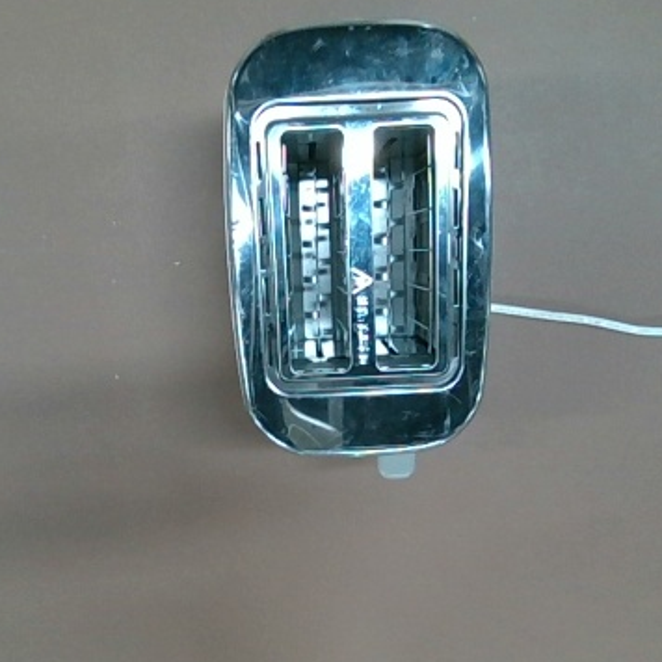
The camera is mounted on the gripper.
I'd like to know the width of the cream toaster. Answer in inches.
About 6.1 inches

Tell me the distance between the camera and the cream toaster. Answer in inches.
About 16.6 inches

How big is the cream toaster along its longest side, in inches?
About 9.6 inches

